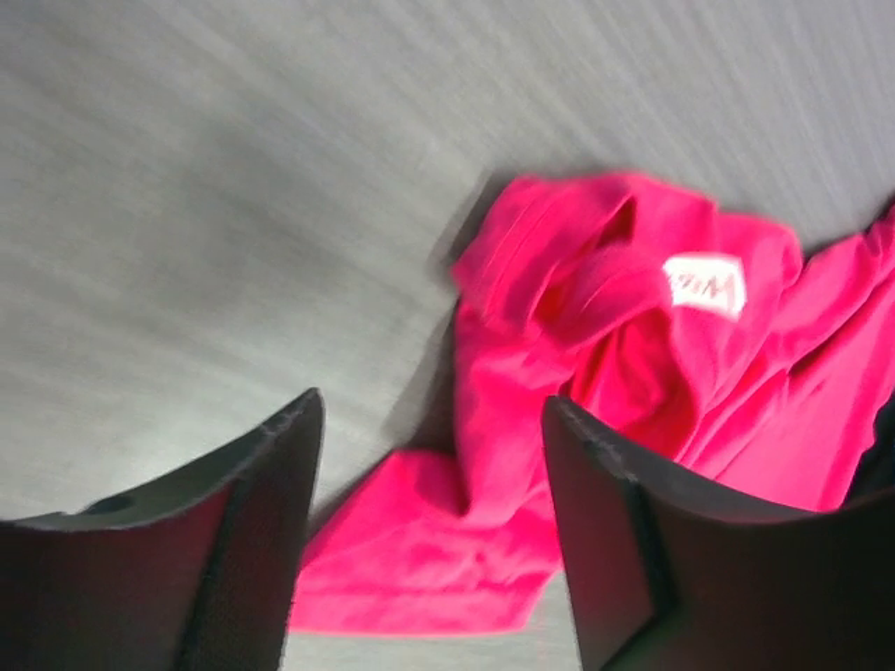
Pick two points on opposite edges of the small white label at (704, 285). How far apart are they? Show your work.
Actual span ≈ 2.2 cm
Edge pixels: (704, 255), (704, 309)
Span in pixels = 309 − 255 = 54 px
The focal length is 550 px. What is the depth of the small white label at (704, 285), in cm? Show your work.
Depth = focal length × actual span / span in pixels = 550 × 2.2 / 54 = 22.4 cm
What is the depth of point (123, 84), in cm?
14.3
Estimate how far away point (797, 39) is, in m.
0.30
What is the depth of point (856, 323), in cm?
41.3
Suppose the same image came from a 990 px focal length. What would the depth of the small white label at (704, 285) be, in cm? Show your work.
Depth = focal length × actual span / span in pixels = 990 × 2.2 / 54 = 40.3 cm
